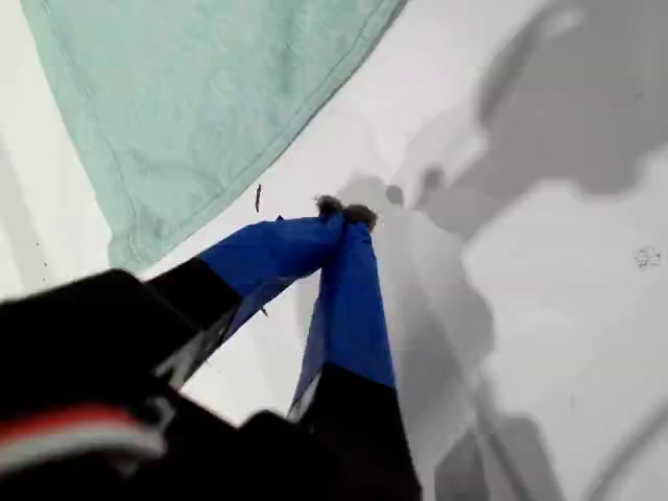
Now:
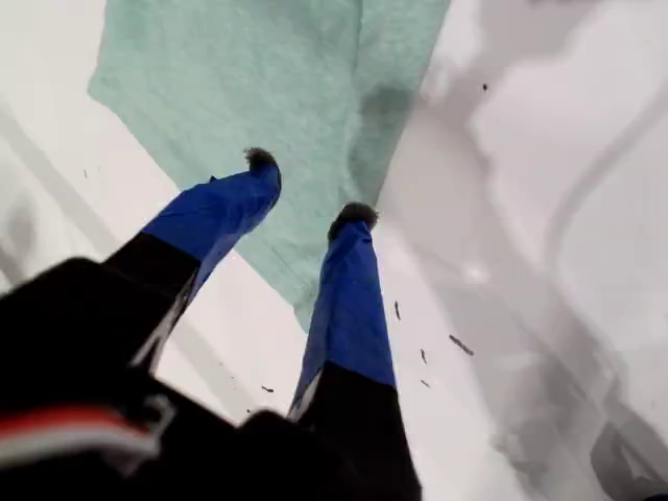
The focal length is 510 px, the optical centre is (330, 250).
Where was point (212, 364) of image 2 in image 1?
[34, 240]
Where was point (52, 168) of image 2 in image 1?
out of view
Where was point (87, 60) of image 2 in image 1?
out of view
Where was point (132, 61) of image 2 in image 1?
out of view
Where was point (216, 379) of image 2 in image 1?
[36, 260]
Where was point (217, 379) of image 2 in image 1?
[37, 261]
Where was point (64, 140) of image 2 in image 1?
out of view
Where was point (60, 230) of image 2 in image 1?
out of view
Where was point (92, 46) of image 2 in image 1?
out of view
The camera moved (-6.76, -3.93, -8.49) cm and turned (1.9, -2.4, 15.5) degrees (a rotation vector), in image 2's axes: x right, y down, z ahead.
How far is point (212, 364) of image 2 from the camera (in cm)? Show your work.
In image 1: (34, 240)
Lens distortion: small
Corrected for the turn = (34, 240) rotated by (-1.9, 2.4, -15.5) degrees = (71, 332)
Disparity in x = 71 − 212 = -141 px
Pixels from centre = 71 − 330 = -259 px
Depth = (focal length × move right − pixels from centre × move ahead) ÷ disparity = (510 × (-6.76) − (-259) × (-8.49)) ÷ (-141) = (-3447.6 − 2198.91) ÷ (-141) = -5646.51 ÷ (-141) = 40.0 cm
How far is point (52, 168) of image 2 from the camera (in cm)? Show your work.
In image 1: out of view, so can't triangulate
Depth ≈ 45.7 cm
